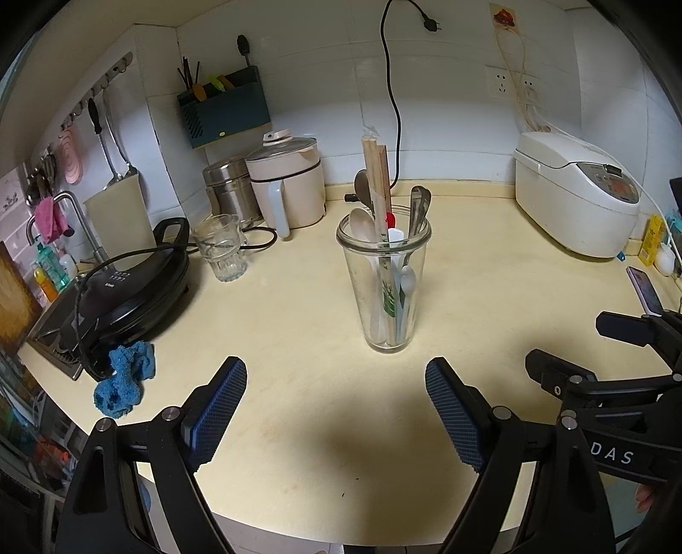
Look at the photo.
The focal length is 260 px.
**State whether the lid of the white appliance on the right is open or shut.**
The lid of the white appliance is shut.

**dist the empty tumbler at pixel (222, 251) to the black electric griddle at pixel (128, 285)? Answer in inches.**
8.0in

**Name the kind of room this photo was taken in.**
A kitchen

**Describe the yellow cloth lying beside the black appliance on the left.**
The cloth beside the black appliance is blue, not yellow.

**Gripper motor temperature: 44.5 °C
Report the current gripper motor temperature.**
44.5 °C

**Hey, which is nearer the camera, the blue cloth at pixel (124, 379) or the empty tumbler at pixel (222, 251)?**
the blue cloth

